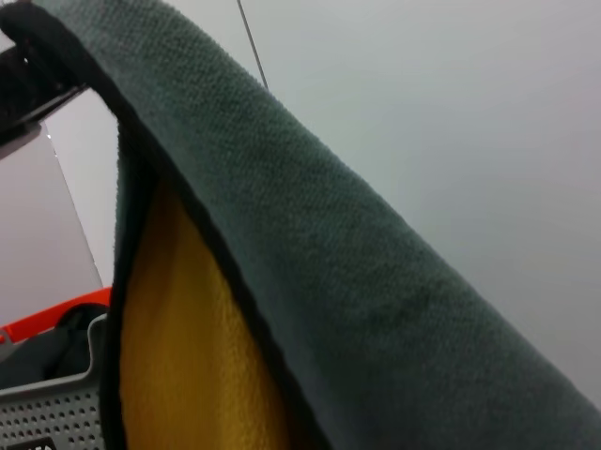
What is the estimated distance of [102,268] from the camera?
85.4 centimetres

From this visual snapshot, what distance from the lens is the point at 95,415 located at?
42.0 cm

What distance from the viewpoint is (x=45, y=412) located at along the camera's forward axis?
0.440m

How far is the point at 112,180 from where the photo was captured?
0.784 metres

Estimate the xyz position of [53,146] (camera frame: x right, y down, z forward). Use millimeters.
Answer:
(-374, -119, 849)

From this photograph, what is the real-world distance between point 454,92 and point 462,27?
5.0 centimetres

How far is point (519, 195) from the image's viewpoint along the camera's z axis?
0.457 metres

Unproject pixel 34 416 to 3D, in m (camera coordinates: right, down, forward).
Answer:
(-0.214, 0.150, 0.451)

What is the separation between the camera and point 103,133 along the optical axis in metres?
0.771

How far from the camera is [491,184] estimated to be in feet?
1.537

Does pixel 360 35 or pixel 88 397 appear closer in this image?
pixel 88 397

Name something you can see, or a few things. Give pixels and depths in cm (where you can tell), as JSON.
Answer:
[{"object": "towel", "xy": [329, 263]}, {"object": "storage box", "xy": [56, 412], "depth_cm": 43.5}]

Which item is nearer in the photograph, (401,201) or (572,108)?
(572,108)

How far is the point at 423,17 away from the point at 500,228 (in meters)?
0.185

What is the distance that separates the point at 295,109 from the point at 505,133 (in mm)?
210

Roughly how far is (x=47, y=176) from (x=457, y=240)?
61.5 cm

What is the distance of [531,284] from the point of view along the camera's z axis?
468mm

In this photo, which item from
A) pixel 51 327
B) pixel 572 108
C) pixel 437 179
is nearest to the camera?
pixel 572 108
